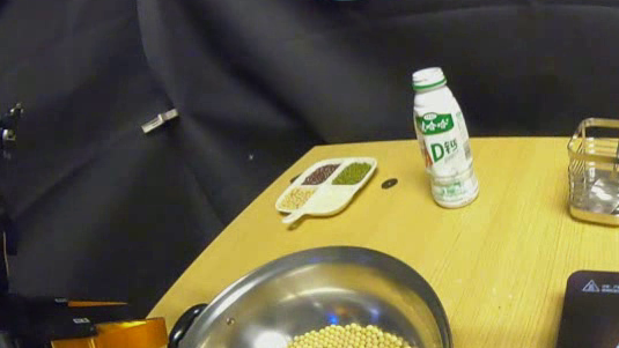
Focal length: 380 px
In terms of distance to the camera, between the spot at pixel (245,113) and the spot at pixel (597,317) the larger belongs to the spot at pixel (245,113).
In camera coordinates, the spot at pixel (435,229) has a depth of 0.45 m.
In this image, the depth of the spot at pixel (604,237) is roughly 0.30 m.
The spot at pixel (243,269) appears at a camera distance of 0.55 m.
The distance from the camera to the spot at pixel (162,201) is 0.99 m.
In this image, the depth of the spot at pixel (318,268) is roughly 0.37 m.
